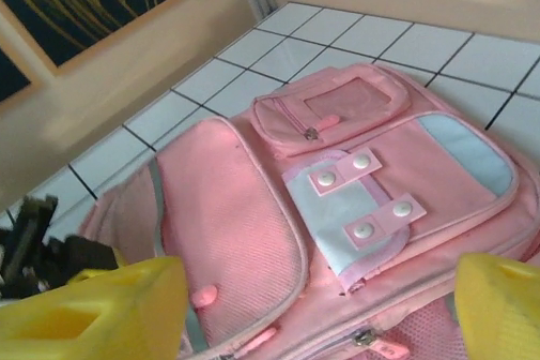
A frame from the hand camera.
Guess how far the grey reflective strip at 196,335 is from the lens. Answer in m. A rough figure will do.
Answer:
~0.29 meters
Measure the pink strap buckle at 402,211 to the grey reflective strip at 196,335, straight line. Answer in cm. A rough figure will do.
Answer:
~17 centimeters
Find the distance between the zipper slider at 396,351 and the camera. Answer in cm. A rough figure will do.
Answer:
~27 centimeters
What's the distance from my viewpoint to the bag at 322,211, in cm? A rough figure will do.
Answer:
~33 centimeters
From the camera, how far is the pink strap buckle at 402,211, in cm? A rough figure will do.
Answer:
~31 centimeters
